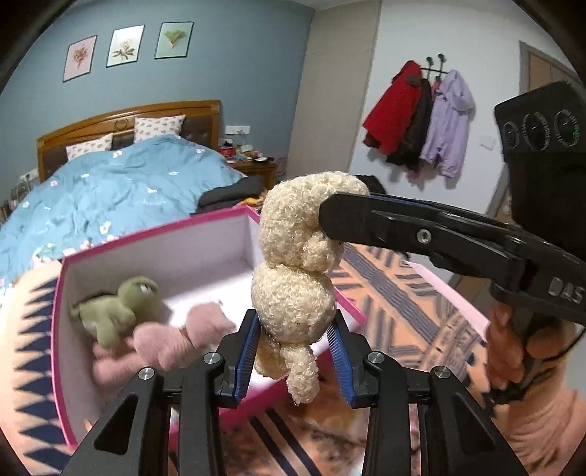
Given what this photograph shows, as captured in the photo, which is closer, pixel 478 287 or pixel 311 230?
pixel 311 230

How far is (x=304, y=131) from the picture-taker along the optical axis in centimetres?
196.3

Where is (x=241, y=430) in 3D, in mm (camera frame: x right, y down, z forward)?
(-55, 178, 179)

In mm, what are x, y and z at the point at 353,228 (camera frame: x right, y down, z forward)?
(23, -12, 87)

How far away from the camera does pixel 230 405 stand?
2.38 inches

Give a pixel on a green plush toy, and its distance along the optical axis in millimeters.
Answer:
[117, 311], 184 millimeters

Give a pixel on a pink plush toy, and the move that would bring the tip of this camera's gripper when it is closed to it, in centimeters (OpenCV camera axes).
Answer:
(172, 341), offset (-11.9, 4.6, 5.6)

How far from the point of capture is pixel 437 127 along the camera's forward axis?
0.95 m

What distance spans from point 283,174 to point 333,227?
2504 millimetres

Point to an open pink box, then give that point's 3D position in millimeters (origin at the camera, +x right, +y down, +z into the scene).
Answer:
[205,234], at (-127, -33, 302)

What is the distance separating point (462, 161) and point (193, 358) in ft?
4.96

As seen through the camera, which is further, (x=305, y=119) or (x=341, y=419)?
(x=305, y=119)

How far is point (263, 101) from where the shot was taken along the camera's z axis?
1.76m

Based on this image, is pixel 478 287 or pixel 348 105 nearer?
pixel 478 287

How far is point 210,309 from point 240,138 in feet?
6.96

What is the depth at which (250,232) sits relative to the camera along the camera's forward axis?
1.141 feet

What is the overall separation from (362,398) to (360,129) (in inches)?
72.51

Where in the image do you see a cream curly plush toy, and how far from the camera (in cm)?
(297, 264), 10.0 cm

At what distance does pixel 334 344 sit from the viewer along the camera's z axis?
0.315 feet

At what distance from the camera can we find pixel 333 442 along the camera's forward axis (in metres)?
0.18

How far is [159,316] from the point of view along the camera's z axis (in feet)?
0.86

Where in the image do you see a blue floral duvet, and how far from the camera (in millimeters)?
(121,190), 718 millimeters

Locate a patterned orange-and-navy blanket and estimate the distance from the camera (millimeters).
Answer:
[388, 304], 360 millimeters
